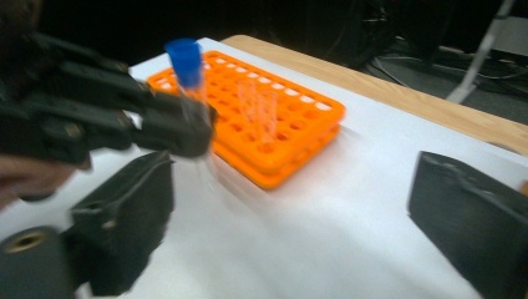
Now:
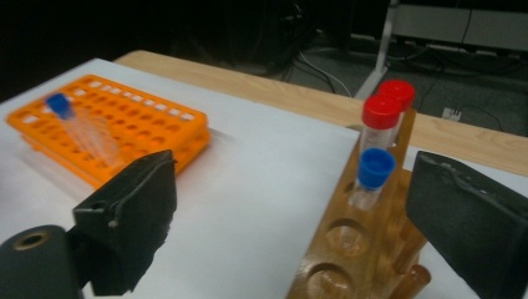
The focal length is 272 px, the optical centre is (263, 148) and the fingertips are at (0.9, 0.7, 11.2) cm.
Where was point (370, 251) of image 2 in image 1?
out of view
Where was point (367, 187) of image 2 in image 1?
out of view
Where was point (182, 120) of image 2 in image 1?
[317, 109]
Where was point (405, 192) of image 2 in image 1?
out of view
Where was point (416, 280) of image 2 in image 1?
out of view
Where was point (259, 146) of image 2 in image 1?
[389, 147]
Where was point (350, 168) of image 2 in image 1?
out of view
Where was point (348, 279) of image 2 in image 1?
out of view
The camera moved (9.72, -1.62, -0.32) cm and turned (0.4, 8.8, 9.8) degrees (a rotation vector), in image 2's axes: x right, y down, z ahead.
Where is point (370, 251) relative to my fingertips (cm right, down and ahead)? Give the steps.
Same point in image 1: out of view, so can't triangulate
Depth ≈ 13.9 cm
Right of the camera = (x − centre x) × depth / focal length = (370 − 263) × 13.9 / 272 = 5.5 cm
Down from the camera = (y − centre y) × depth / focal length = (251 − 148) × 13.9 / 272 = 5.3 cm
From the fingertips = (right, down, depth) − fingertips = (5.5, 5.3, 13.9) − (0.9, 0.7, 11.2) = (4.6, 4.6, 2.7) cm
Between the fingers? no
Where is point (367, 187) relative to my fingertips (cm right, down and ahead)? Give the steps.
Same point in image 1: out of view, so can't triangulate
Depth ≈ 13.9 cm
Right of the camera = (x − centre x) × depth / focal length = (367 − 263) × 13.9 / 272 = 5.3 cm
Down from the camera = (y − centre y) × depth / focal length = (187 − 148) × 13.9 / 272 = 2.0 cm
From the fingertips = (right, down, depth) − fingertips = (5.3, 2.0, 13.9) − (0.9, 0.7, 11.2) = (4.4, 1.3, 2.7) cm
Between the fingers? no
